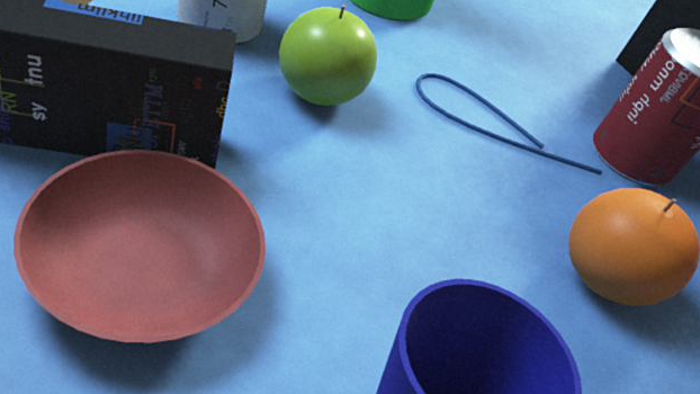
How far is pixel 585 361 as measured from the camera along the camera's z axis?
42.3cm

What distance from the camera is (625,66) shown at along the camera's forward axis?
0.701 meters

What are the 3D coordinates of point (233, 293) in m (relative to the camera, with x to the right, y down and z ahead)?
(-0.064, 0.053, 0.361)

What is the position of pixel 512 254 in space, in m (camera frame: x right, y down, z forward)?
(0.113, 0.040, 0.470)

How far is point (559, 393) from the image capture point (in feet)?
0.973

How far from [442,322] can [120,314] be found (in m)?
0.170

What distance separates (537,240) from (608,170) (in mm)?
128

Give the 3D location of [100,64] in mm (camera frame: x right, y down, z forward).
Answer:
(-144, -77, 373)

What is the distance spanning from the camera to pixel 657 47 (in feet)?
1.719

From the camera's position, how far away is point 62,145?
41.6cm

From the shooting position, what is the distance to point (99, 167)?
38.9 cm

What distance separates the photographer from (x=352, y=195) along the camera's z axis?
0.468 meters

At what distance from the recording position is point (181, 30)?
0.396 meters

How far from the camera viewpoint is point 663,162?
54.6 cm
